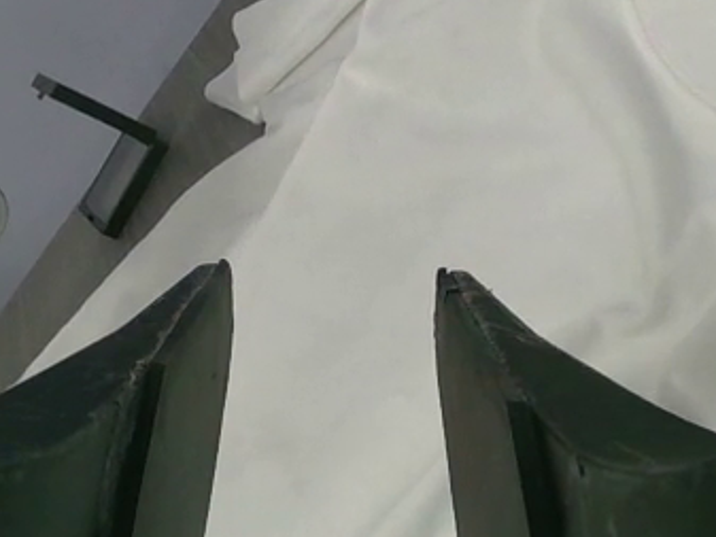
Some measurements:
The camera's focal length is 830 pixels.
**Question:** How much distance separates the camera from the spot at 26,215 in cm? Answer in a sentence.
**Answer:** The distance from the camera to the spot at 26,215 is 68.3 centimetres.

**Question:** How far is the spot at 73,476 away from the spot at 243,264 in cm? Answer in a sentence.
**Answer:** Going straight from the spot at 73,476 to the spot at 243,264 covers 30.9 centimetres.

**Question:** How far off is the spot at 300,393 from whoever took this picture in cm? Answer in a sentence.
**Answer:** In this image, the depth of the spot at 300,393 is roughly 31.8 centimetres.

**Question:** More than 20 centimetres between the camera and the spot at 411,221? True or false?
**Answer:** true

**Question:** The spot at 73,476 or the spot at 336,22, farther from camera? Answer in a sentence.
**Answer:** Between the spot at 336,22 and the spot at 73,476, the one that lies farther from the camera is the spot at 336,22.

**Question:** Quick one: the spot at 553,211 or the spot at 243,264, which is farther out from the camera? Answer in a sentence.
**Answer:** Ranking the spot at 243,264 and the spot at 553,211 by depth, the farther comes out as the spot at 243,264.

